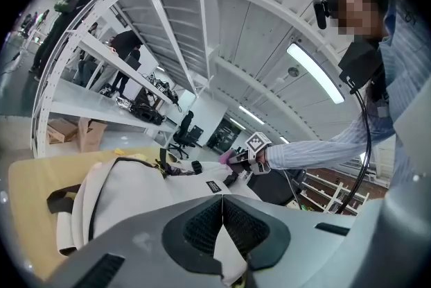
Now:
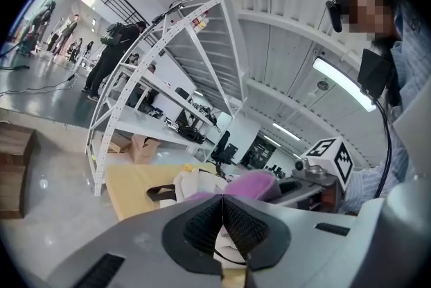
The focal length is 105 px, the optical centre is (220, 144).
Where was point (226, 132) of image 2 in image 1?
[190, 112]
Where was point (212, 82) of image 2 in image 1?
[172, 52]
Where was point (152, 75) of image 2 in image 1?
[93, 40]
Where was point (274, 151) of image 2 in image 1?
[239, 134]
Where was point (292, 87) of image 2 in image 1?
[262, 71]
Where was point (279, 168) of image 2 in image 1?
[243, 150]
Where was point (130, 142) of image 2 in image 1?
[76, 128]
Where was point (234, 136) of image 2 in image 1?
[199, 117]
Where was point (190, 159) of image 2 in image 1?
[150, 143]
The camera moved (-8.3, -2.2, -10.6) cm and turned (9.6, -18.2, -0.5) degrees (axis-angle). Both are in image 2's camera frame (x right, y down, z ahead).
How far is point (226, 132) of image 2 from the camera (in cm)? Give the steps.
Same point in image 1: (190, 112)
Lens distortion: small
With the camera's turn undone = (190, 112) rotated by (-9.6, 18.2, 0.5) degrees = (225, 131)
Shift in x = 225 − 226 = -1 px, too small to triangulate
Estimated depth ≈ 278.3 cm
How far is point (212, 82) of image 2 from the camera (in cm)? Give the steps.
Same point in image 1: (172, 52)
Lens distortion: too large to triangulate
Estimated depth ≈ 118.2 cm
